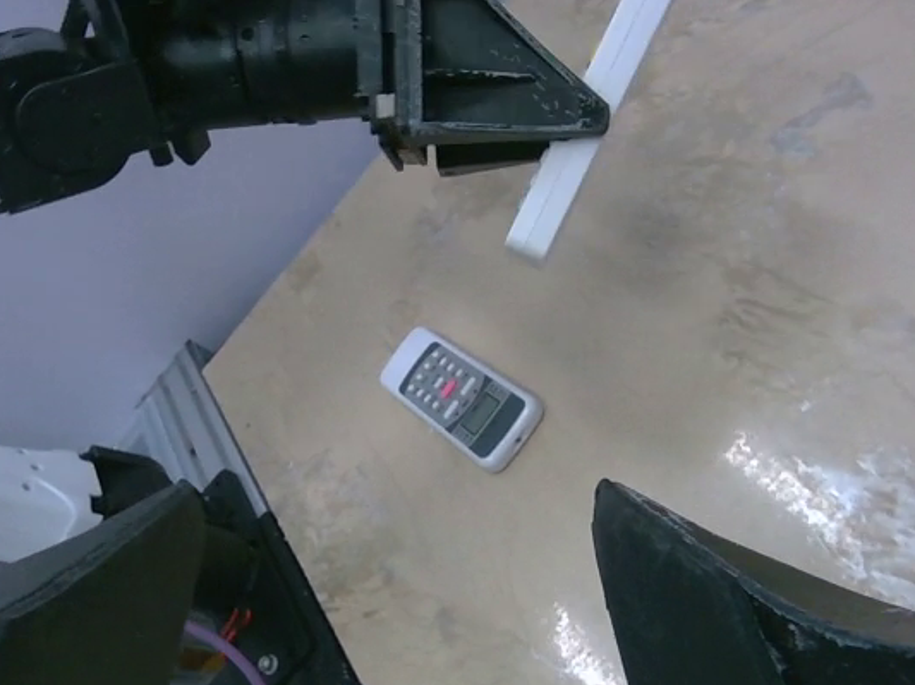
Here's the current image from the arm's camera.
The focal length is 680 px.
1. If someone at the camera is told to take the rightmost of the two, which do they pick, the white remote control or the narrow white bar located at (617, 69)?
the narrow white bar
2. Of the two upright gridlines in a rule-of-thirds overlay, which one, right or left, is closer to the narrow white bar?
right
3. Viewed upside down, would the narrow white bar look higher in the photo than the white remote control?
no
